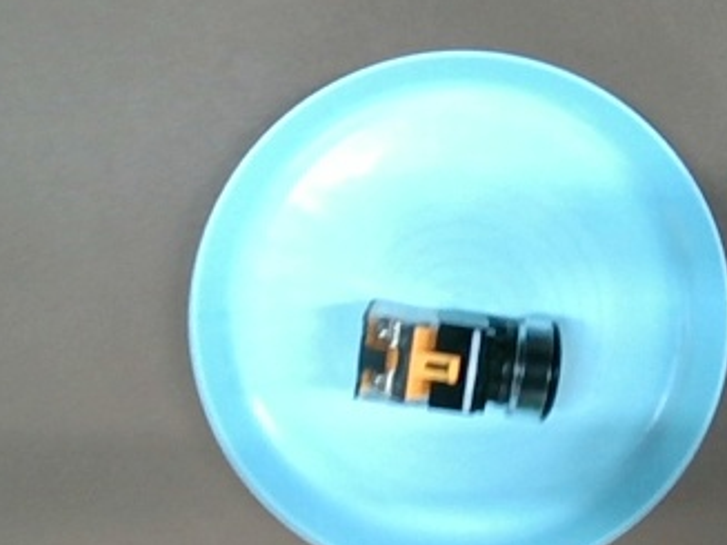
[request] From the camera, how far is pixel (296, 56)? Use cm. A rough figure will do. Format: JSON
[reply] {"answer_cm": 31}
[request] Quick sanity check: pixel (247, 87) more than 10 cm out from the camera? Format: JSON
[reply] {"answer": true}
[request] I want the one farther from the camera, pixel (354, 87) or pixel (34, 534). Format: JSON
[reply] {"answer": "pixel (34, 534)"}
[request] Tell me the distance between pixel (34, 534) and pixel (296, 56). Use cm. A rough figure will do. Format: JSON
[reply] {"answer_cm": 20}
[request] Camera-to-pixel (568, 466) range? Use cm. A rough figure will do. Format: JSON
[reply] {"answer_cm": 31}
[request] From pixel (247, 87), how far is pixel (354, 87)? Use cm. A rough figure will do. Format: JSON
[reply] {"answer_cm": 4}
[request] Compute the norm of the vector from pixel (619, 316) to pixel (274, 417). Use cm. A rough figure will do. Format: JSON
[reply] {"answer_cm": 13}
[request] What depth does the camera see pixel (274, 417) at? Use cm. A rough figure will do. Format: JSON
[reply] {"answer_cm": 31}
